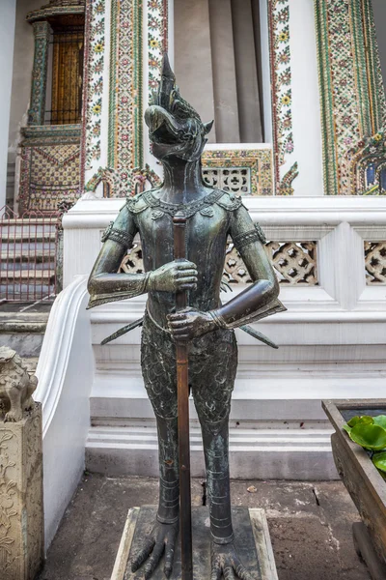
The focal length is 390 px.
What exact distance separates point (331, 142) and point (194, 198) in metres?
4.38

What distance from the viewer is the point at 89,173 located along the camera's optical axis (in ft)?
17.7

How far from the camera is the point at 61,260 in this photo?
11.5 feet

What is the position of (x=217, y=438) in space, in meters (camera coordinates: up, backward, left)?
(-0.59, -1.57, -0.10)

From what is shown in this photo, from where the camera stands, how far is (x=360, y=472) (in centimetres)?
150

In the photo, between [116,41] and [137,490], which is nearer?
[137,490]

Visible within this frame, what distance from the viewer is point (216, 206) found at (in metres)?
1.43

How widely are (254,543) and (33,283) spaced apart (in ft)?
11.8

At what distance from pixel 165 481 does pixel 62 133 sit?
8.04 metres

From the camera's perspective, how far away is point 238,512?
1.76 meters

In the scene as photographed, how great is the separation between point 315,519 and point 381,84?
219 inches

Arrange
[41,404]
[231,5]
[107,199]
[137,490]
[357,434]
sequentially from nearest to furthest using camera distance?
[357,434]
[41,404]
[137,490]
[107,199]
[231,5]

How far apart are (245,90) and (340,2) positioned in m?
2.62

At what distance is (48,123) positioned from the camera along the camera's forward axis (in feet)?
27.9

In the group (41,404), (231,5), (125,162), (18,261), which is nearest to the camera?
(41,404)

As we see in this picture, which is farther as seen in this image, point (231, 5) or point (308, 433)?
point (231, 5)

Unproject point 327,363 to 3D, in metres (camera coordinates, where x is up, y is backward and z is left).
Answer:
(-0.51, -2.70, -0.93)

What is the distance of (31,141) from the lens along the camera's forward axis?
8086 millimetres

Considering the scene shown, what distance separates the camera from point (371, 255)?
9.06 ft

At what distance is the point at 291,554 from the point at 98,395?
144cm

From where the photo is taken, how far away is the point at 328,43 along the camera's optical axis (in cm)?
523

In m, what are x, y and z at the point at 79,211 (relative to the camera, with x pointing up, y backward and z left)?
(0.56, -2.81, 0.81)

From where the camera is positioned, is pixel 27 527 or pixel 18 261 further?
pixel 18 261
